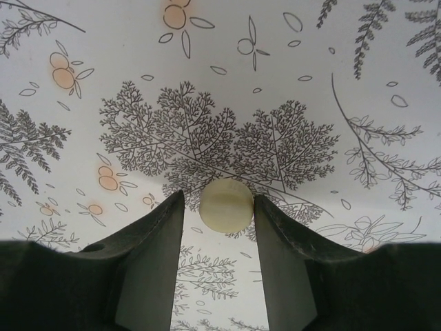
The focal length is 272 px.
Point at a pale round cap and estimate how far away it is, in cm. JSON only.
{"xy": [227, 204], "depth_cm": 13.8}
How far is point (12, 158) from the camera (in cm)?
15.4
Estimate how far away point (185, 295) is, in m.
0.203
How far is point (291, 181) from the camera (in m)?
0.146
